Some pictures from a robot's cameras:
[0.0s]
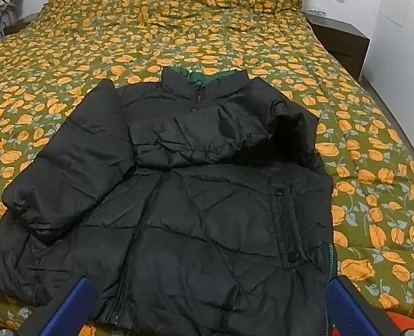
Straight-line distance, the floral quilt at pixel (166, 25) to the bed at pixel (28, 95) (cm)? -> 77.2 cm
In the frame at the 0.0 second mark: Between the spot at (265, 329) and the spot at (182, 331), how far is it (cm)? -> 9.3 cm
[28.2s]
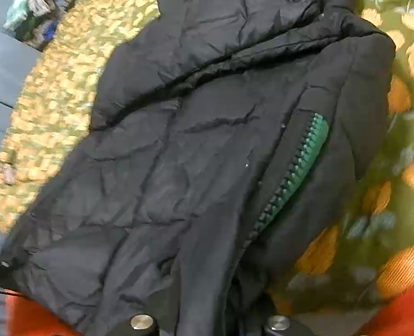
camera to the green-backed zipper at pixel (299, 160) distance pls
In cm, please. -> 11.9 cm
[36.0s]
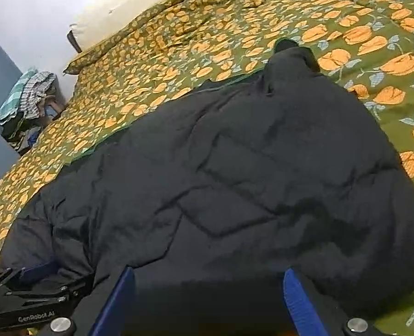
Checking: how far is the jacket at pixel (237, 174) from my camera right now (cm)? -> 16.7 cm
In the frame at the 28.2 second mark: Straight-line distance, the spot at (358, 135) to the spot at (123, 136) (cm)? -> 28.1 cm
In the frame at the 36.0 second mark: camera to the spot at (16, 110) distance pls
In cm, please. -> 196.1 cm
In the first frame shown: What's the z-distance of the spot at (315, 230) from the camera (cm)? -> 34.0 cm
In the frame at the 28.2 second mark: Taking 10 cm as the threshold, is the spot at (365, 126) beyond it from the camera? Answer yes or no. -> yes
